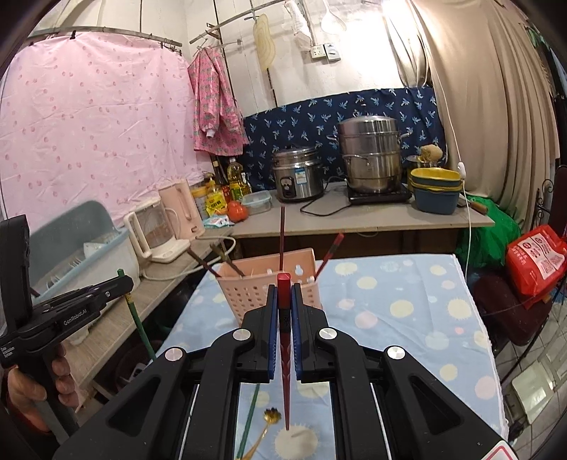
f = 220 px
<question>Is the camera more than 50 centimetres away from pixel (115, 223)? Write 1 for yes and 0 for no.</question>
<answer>1</answer>
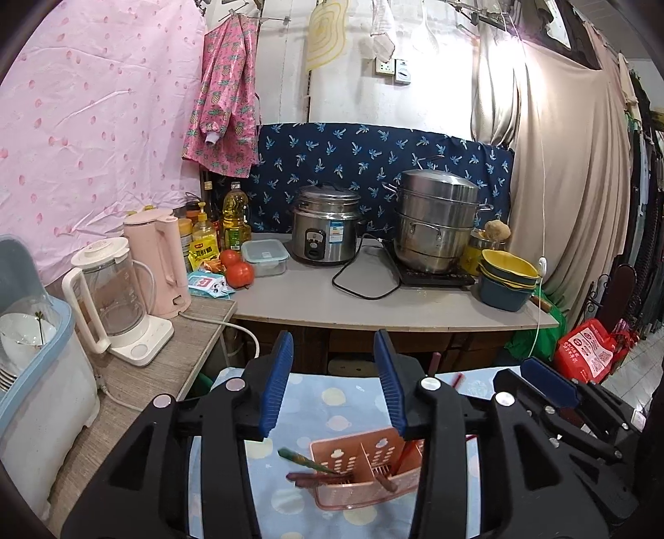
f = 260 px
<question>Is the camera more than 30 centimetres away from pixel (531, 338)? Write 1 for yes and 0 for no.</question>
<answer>1</answer>
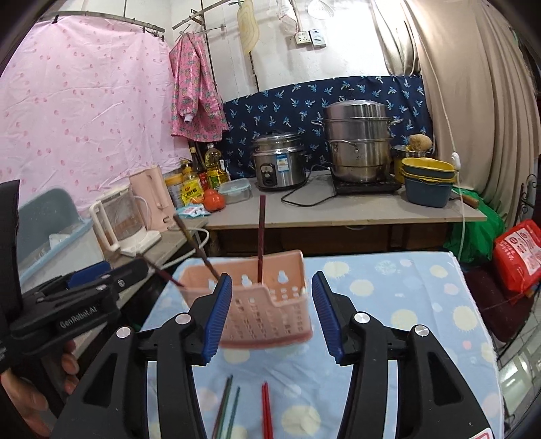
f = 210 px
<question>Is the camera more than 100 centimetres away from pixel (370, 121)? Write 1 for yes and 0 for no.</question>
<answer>0</answer>
